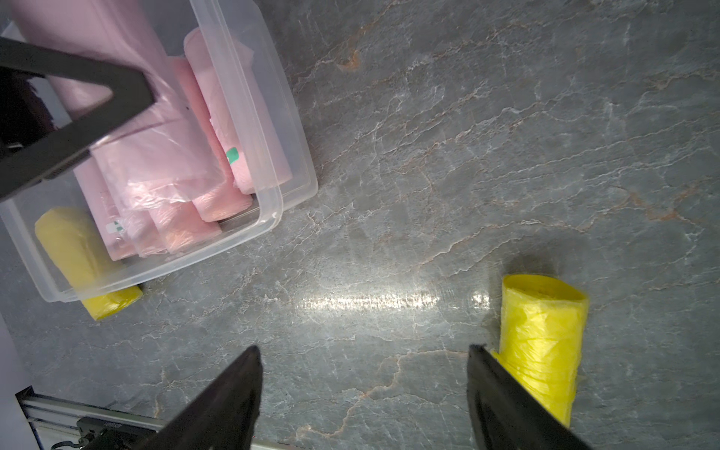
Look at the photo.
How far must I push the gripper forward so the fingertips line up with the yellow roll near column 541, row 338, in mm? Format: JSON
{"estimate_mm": 56}
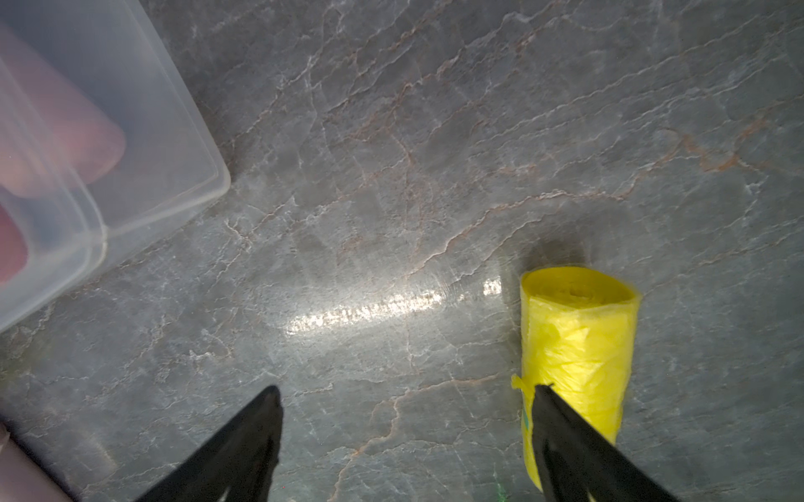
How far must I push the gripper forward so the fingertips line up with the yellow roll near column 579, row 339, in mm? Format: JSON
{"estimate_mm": 33}
